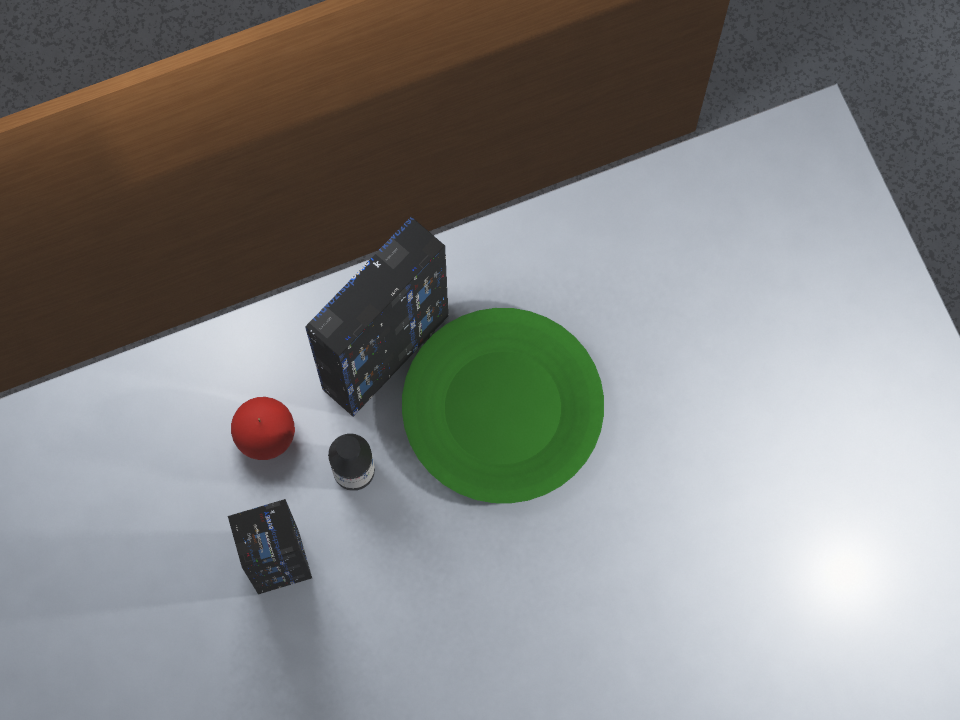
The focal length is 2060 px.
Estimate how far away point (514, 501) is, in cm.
269.2
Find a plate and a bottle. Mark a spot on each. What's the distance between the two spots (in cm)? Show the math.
Plate: at (503, 405), depth ≈ 274.6 cm
Bottle: at (351, 461), depth ≈ 261.4 cm
Offset across the image ≈ 20.6 cm
Depth offset = 274.6 - 261.4 = 13.2 cm
Distance = √(offset across the image² + depth offset²) = √(20.6² + 13.2²) = 24.5 cm
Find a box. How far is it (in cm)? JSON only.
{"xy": [380, 316], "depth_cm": 249.3}
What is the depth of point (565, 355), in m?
2.755
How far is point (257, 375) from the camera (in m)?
2.761
